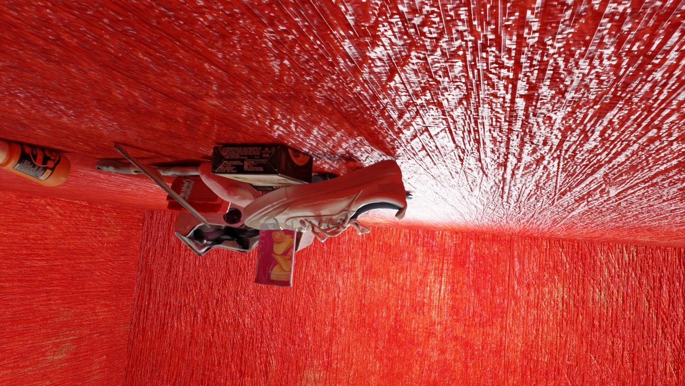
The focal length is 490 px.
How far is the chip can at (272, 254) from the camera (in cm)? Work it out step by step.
Edges: (277, 229), (273, 286)
True size parallel to the image plane ~ 10.3 cm
Apparent size = sqrt((277 - 273)**2 + (286 - 229)**2) = 57 px
Depth = focal length * true size / apparent size = 490 * 10.3 / 57 = 88.5 cm
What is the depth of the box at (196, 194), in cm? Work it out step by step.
Edges: (165, 199), (229, 202)
True size parallel to the image plane ~ 12.5 cm
Apparent size = sqrt((229 - 165)**2 + (202 - 199)**2) = 64 px
Depth = focal length * true size / apparent size = 490 * 12.5 / 64 = 95.7 cm
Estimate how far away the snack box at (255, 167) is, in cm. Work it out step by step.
Edges: (211, 167), (312, 167)
True size parallel to the image plane ~ 14.9 cm
Apparent size = 312 - 211 = 101 px
Depth = focal length * true size / apparent size = 490 * 14.9 / 101 = 72.3 cm
